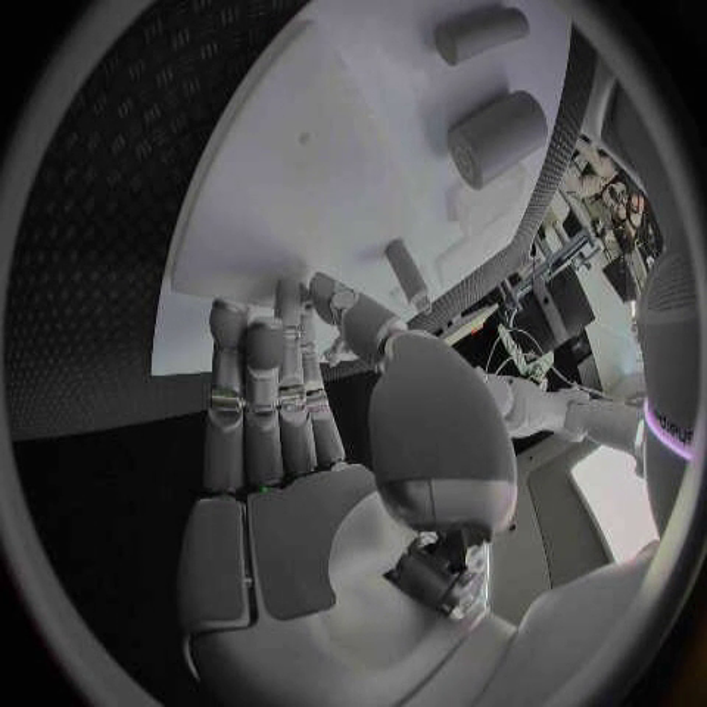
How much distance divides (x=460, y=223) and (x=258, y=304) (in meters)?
0.196

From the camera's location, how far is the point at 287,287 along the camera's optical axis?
11.2 centimetres

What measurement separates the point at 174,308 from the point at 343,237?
113 mm

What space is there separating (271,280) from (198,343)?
76mm

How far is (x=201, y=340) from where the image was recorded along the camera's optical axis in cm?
12.8

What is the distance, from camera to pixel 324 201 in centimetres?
9.3

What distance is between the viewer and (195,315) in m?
0.106

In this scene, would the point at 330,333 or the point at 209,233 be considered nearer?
the point at 209,233

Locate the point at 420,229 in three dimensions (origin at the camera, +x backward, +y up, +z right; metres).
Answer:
(-0.151, 0.085, 0.062)

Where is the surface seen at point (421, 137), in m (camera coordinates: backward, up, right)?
(-0.080, 0.095, 0.041)

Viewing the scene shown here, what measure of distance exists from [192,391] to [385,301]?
0.258 m

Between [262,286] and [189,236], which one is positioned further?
[262,286]

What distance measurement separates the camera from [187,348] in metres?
0.125

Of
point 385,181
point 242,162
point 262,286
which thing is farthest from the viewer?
point 262,286

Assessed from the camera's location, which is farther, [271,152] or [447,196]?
[447,196]

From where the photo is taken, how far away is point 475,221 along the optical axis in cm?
17.0

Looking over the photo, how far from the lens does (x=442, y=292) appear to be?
1.113ft

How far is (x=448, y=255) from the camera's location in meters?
0.213

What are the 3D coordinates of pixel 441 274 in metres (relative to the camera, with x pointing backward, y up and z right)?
(-0.258, 0.090, 0.134)

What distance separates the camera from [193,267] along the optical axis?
0.078 meters

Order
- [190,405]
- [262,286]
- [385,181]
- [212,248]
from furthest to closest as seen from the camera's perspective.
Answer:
[190,405]
[262,286]
[385,181]
[212,248]

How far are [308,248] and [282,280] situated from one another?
0.023m

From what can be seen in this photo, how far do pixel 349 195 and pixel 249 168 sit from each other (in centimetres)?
5.6
